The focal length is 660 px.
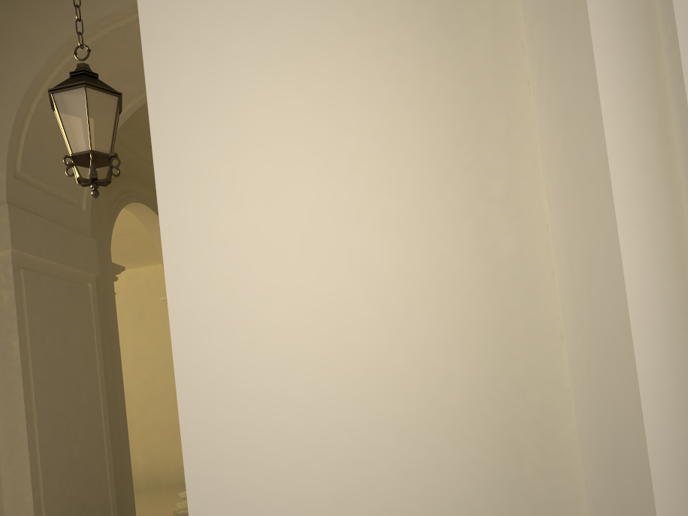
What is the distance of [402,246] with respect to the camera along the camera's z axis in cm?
93

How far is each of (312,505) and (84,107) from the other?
401cm

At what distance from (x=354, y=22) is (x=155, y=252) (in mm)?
18632

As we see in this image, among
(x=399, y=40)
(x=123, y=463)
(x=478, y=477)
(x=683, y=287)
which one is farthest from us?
(x=123, y=463)

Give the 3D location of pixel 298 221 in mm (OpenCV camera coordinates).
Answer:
(-65, -51, 963)

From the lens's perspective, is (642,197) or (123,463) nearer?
(642,197)

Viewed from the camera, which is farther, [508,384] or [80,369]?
[80,369]

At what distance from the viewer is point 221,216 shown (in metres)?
0.99

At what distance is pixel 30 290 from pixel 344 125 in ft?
20.4

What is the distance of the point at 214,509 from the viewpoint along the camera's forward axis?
90 cm

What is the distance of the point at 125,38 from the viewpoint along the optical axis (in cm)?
686

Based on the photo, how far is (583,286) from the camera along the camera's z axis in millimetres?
686

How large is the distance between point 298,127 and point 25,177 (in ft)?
21.4

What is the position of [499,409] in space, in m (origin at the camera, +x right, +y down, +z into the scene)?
(0.21, 0.20, 0.86)

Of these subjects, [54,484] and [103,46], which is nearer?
[54,484]

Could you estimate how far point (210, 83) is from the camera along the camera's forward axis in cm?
103

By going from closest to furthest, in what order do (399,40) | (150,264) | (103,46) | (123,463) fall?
(399,40)
(103,46)
(123,463)
(150,264)

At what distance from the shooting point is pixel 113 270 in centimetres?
981

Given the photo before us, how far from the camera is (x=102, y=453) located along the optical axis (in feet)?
22.8

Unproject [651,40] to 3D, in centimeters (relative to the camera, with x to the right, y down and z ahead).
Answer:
(24, -17, 55)

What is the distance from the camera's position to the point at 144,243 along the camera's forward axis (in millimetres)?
17880

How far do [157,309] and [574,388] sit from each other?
2006 centimetres

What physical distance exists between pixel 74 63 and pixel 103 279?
10.9 ft
